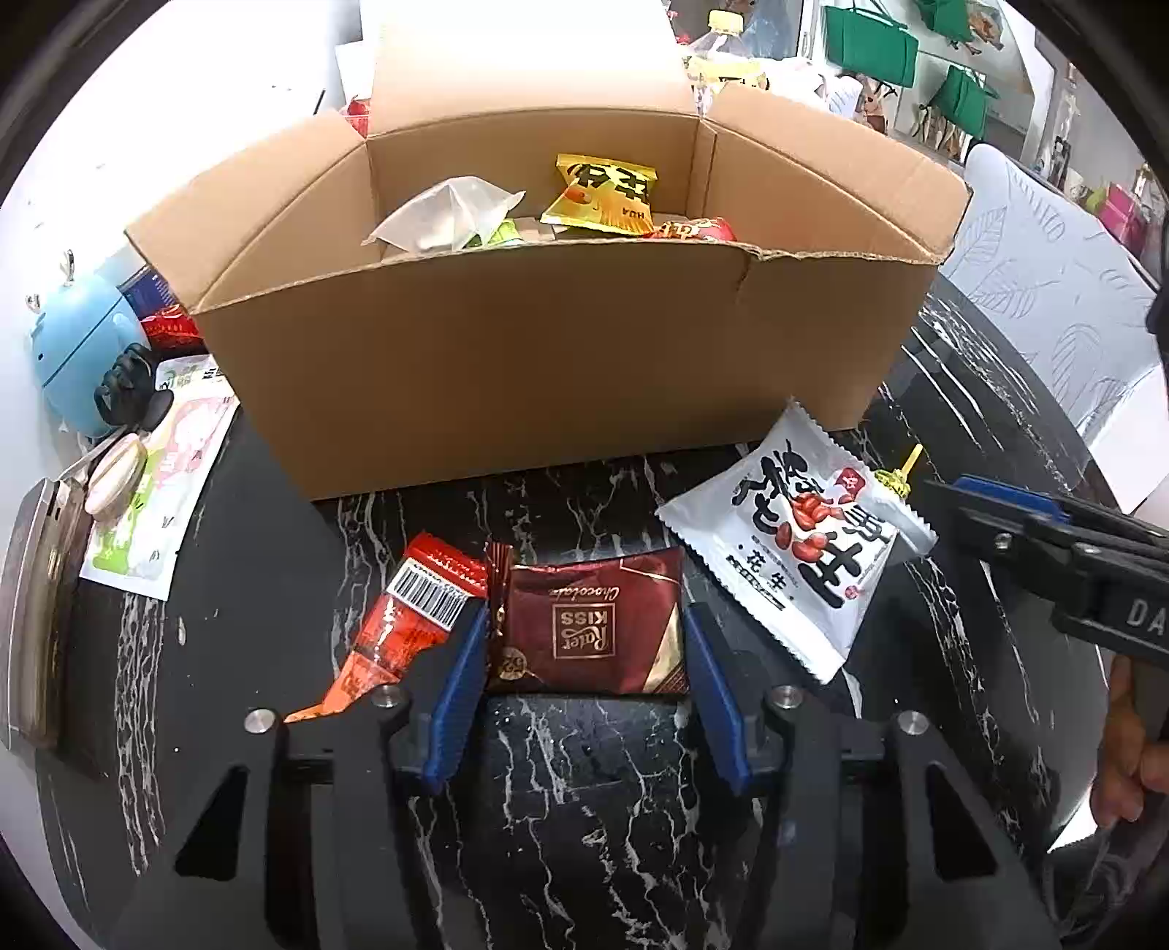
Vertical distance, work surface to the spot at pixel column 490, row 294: 8 centimeters
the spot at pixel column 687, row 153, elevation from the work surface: 6 centimeters
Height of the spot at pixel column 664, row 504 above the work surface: 0 centimeters
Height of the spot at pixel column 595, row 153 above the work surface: 5 centimeters
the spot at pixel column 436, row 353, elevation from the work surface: 6 centimeters
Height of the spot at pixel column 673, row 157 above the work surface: 5 centimeters
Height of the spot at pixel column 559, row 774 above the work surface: 0 centimeters
